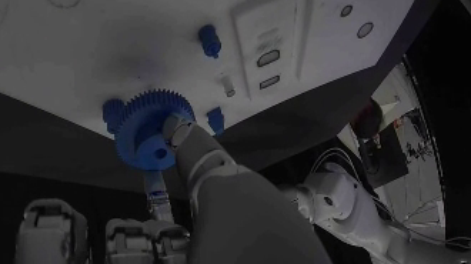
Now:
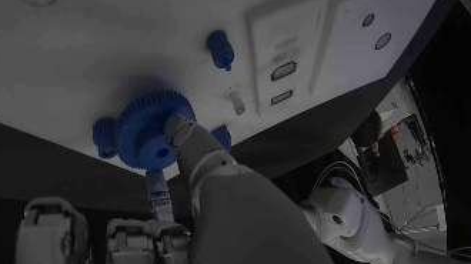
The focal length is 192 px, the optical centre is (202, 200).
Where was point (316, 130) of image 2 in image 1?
[310, 116]
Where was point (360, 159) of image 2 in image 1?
[361, 150]
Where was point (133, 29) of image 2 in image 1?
[136, 26]
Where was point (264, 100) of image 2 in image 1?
[253, 84]
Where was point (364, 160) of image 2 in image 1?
[365, 152]
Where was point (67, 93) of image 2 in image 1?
[81, 78]
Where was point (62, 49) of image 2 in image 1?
[79, 41]
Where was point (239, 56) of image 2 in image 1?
[226, 46]
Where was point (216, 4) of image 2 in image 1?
[204, 4]
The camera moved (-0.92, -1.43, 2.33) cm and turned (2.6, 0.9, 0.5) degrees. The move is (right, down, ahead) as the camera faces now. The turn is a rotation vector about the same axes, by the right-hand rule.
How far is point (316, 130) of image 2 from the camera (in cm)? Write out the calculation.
Match in image 1: (310, 116)
Lens distortion: too large to triangulate
Depth by eye ≈ 33.3 cm
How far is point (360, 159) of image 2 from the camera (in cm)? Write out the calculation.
Match in image 1: (361, 150)
Lens distortion: too large to triangulate
Depth by eye ≈ 129.8 cm
